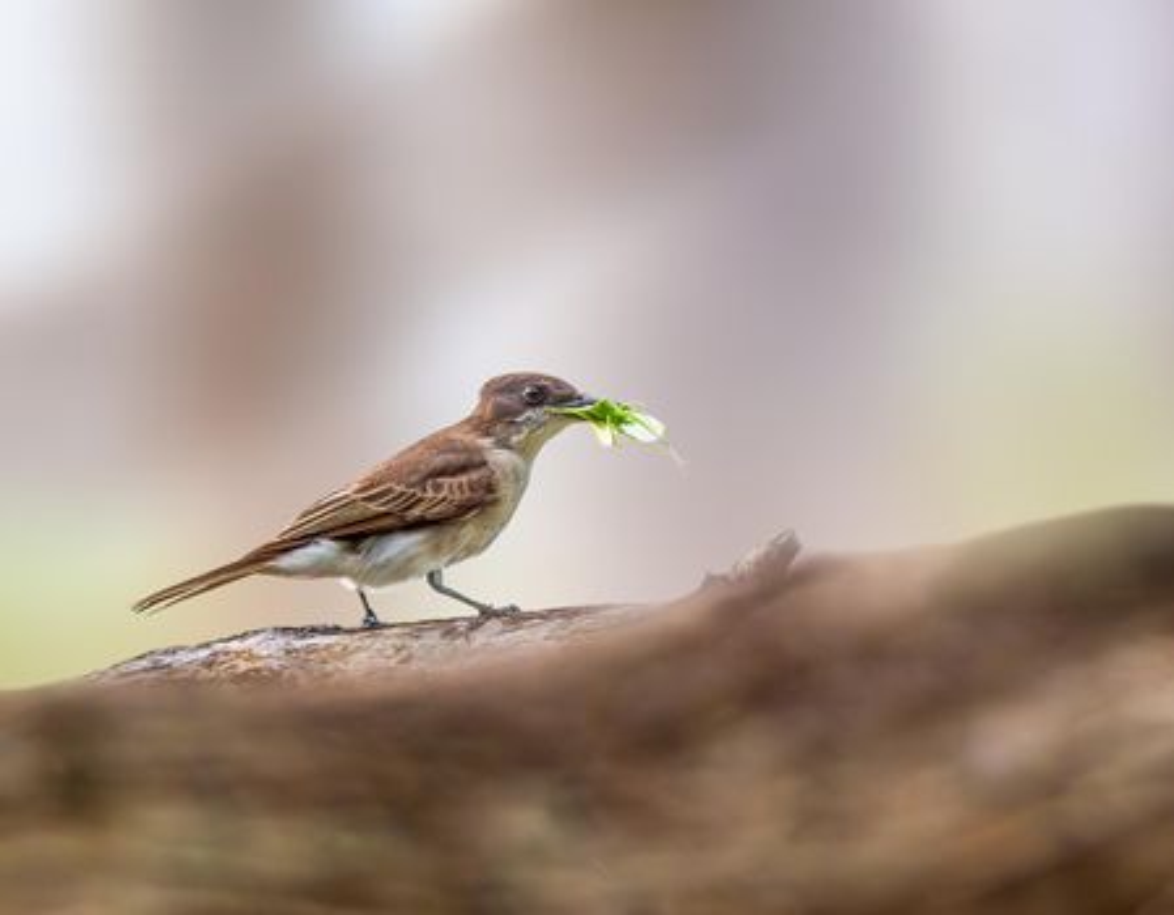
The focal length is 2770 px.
Okay, and how long is the bird at pixel (417, 503) (metres)? A rough figure will do. Return JSON.
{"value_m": 0.15}
Give your best guess for how wide the bird at pixel (417, 503) is. Use metres. A rough figure will do. Return JSON.
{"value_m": 0.05}
Compute the depth of the bird at pixel (417, 503) in camera coordinates. Use metres. A rough figure will do. Return JSON.
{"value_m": 0.82}
